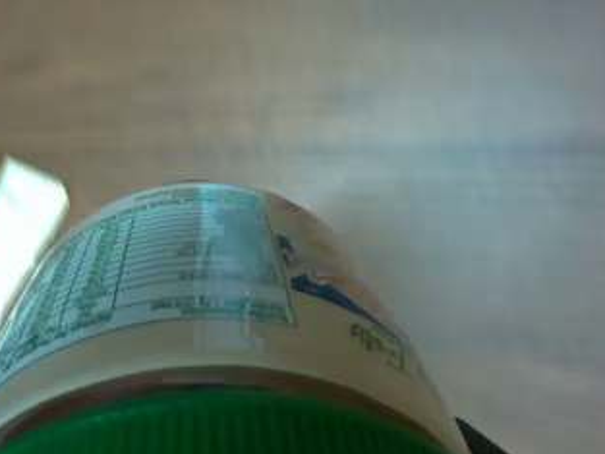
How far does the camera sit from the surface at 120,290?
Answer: It's roughly 79 millimeters from the lens.
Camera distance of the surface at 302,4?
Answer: The camera is 330 millimeters from the surface at 302,4.
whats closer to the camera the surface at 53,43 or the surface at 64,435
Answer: The nearer one is the surface at 64,435.
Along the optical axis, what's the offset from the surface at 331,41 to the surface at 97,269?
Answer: That's about -242 millimeters.
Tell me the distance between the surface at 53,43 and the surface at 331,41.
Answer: Around 159 millimeters, point to point.
